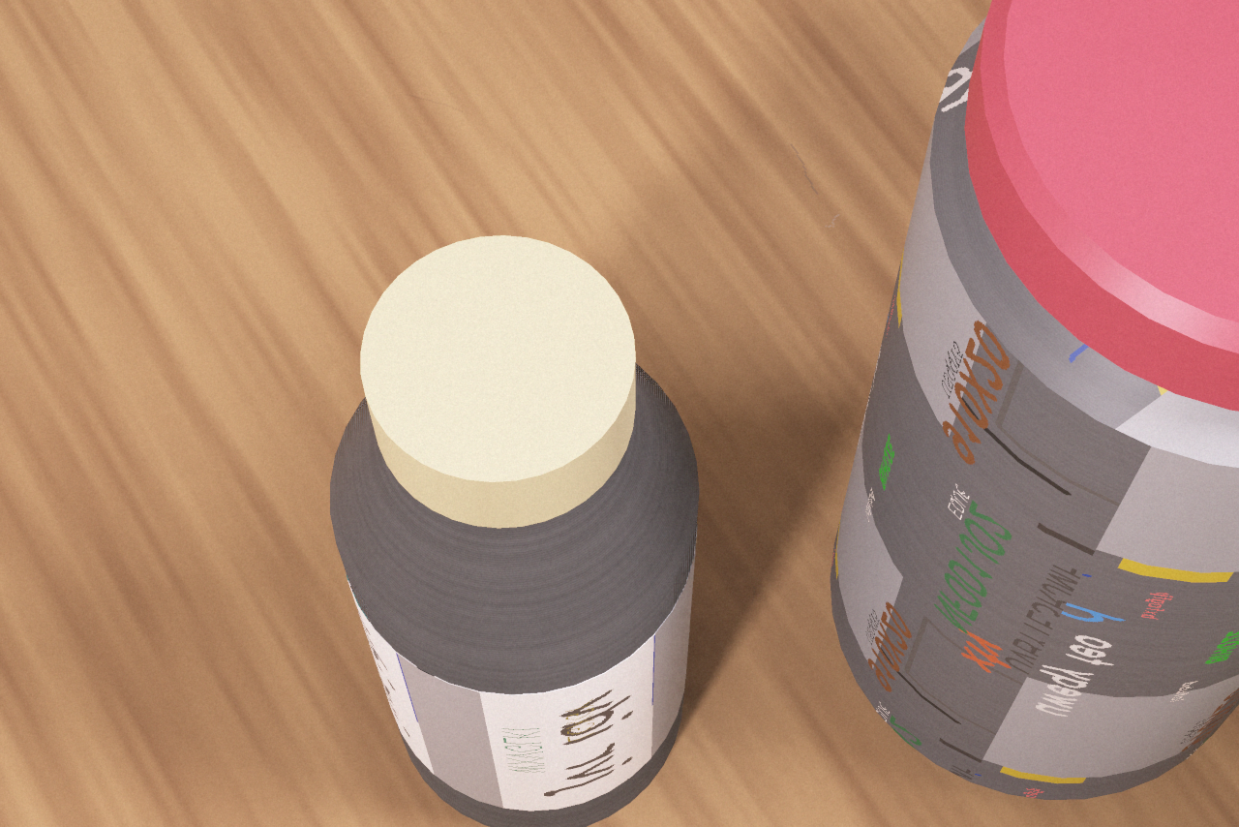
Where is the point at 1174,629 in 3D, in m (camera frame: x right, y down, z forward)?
(0.067, 0.026, 0.257)

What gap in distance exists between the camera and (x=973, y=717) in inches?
12.03

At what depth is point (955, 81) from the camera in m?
0.233

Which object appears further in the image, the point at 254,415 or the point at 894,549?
the point at 254,415

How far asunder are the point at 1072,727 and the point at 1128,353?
101 millimetres

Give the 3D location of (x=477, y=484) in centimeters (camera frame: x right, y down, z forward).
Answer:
(-1.5, 0.8, 22.8)

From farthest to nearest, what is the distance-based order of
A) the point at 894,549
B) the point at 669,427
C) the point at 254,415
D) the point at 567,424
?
1. the point at 254,415
2. the point at 894,549
3. the point at 669,427
4. the point at 567,424

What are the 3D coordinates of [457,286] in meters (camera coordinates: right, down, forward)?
(-0.018, -0.014, 0.237)

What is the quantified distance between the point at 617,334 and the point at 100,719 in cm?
14.6

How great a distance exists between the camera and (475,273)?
0.780ft

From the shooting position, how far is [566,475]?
0.231m

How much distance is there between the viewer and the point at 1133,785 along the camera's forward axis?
328 mm

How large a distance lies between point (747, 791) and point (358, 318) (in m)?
0.106

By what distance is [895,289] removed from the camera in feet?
0.865

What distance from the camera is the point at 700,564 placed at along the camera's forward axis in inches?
13.85

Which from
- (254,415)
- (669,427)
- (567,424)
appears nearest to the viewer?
(567,424)

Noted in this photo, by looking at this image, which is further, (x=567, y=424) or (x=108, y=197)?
(x=108, y=197)

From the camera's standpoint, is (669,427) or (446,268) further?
(669,427)

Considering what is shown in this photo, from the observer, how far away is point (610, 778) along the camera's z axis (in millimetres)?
314

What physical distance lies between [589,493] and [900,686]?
95mm

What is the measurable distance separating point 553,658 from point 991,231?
7.7 centimetres

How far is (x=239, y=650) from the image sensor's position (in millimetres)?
346

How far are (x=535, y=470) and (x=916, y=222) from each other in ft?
0.170
